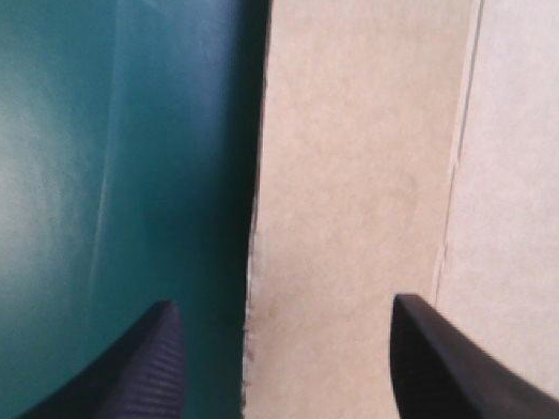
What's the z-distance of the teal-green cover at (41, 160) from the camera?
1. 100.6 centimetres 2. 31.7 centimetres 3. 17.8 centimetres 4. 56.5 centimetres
3
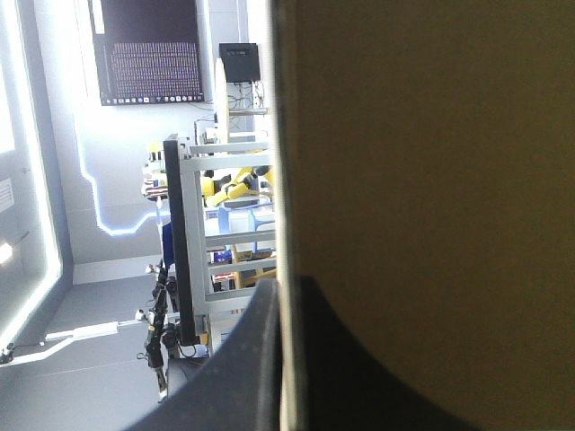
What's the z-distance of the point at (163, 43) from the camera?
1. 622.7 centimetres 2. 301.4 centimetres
1
